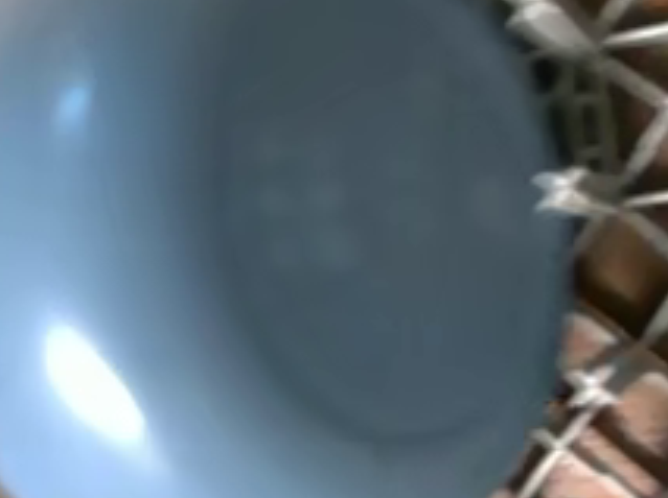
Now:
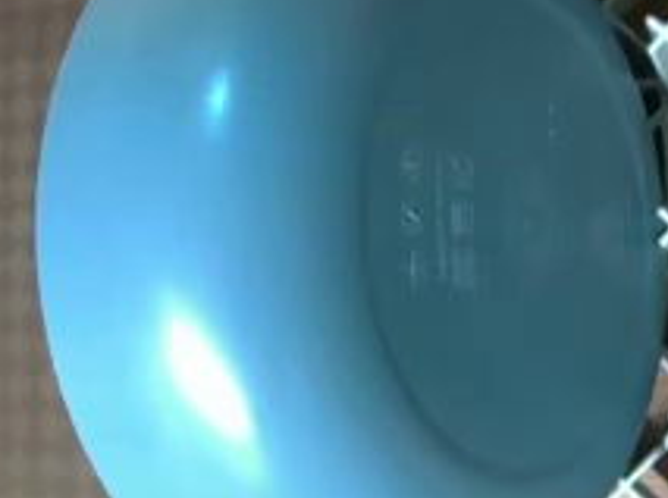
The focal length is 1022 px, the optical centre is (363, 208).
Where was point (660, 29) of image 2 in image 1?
[530, 0]
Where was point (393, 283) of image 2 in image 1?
[262, 270]
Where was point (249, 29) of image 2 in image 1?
[97, 40]
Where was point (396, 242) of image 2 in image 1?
[262, 230]
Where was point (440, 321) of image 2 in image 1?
[317, 302]
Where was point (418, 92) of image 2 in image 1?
[275, 84]
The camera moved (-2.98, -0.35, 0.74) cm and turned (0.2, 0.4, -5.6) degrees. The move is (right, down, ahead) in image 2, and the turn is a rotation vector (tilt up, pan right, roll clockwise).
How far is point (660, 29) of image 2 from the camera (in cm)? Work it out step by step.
In image 1: (530, 0)
Lens distortion: small
Without the rotation = (530, 0) rotated by (-0.2, -0.4, 5.6) degrees = (542, 21)
Shift in x = 542 - 660 = -118 px
Pixels from centre = 542 - 363 = 179 px
Depth = (focal length * move right - pixels from centre * move ahead) / shift = (1022 * (-2.98) - 179 * 0.74) / (-118) = (-3045.56 - 132.46) / (-118) = -3178.02 / (-118) = 26.9 cm
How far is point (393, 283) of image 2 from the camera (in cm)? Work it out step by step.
In image 1: (262, 270)
Lens distortion: small
Without the rotation = (262, 270) rotated by (-0.2, -0.4, 5.6) degrees = (249, 263)
Shift in x = 249 - 393 = -144 px
Pixels from centre = 249 - 363 = -114 px
Depth = (focal length * move right - pixels from centre * move ahead) / shift = (1022 * (-2.98) - (-114) * 0.74) / (-144) = (-3045.56 - (-84.36)) / (-144) = -2961.2 / (-144) = 20.6 cm
